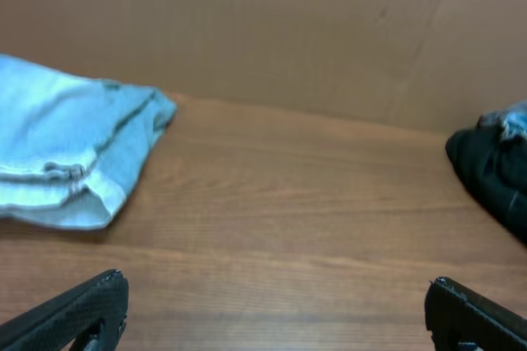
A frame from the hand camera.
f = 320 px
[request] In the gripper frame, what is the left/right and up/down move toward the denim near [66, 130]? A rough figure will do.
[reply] Left 25 centimetres, down 4 centimetres.
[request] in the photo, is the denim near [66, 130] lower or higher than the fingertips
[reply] Higher.
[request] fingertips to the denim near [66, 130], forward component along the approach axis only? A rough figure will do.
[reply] 28 centimetres.
